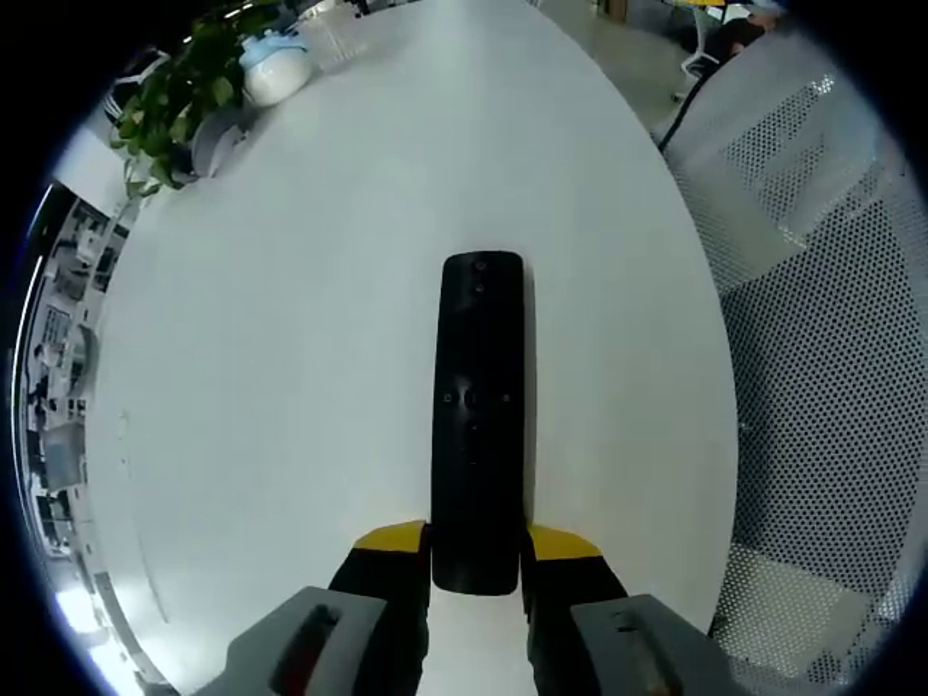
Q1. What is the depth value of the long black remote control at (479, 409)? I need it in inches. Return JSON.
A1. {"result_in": 4.5}

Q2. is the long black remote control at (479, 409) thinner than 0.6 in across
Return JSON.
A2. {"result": false}

